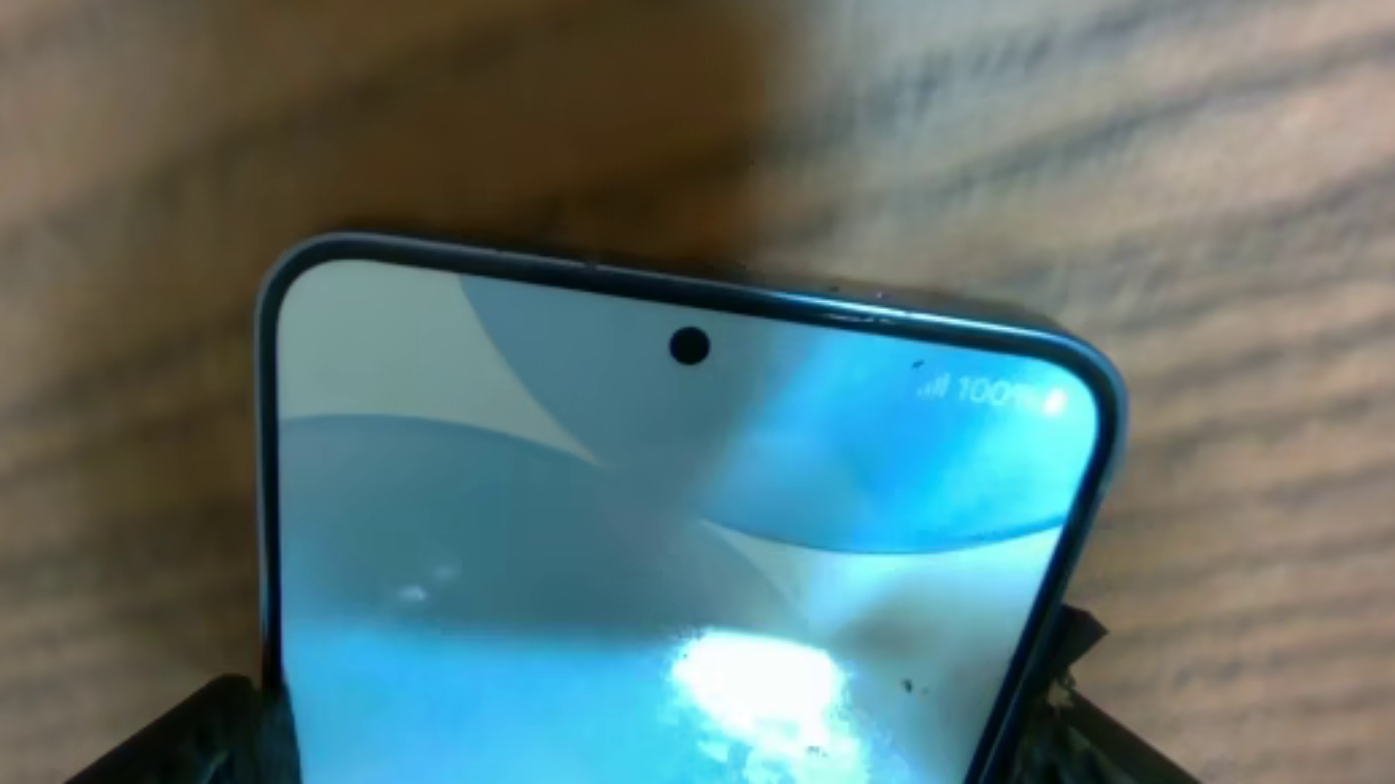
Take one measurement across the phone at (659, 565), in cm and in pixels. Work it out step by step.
Physical size: about 7.9 cm
Endpoints: (263, 565), (1071, 565)
Size in the image = 1071 - 263 = 808 px
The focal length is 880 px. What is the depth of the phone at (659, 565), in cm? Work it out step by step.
Depth = focal length * physical size / size in the image = 880 * 7.9 / 808 = 8.6 cm
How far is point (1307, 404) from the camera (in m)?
0.081
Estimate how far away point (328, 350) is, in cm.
8.0
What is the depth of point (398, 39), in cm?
7.3
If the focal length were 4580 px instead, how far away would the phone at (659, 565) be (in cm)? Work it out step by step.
Depth = focal length * physical size / size in the image = 4580 * 7.9 / 808 = 44.8 cm
